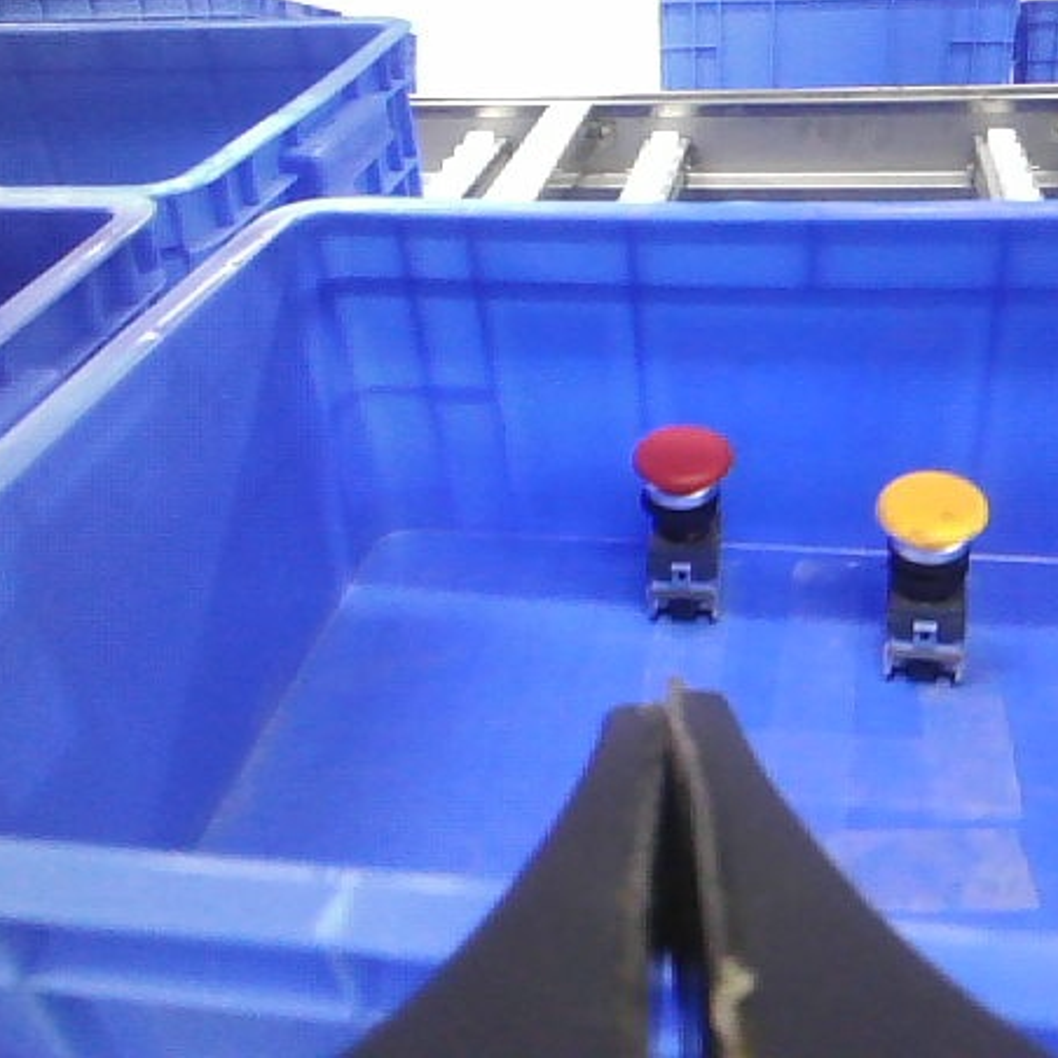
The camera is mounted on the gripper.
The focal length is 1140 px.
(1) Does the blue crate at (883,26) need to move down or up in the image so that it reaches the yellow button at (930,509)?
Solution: down
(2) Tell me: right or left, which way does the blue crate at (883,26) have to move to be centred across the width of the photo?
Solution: left
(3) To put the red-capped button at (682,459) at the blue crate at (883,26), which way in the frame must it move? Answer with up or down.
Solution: up
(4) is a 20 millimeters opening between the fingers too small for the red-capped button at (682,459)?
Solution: yes
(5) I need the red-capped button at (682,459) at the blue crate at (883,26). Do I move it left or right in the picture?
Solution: right
